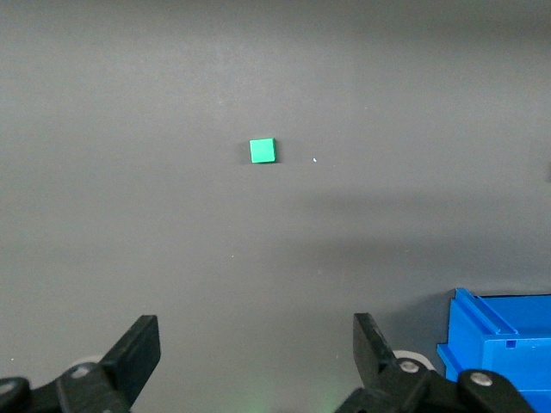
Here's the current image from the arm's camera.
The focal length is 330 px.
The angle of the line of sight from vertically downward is 14 deg.
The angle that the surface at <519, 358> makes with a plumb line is 89 deg.
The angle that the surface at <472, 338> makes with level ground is 83 deg.
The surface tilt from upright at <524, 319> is 2 deg.
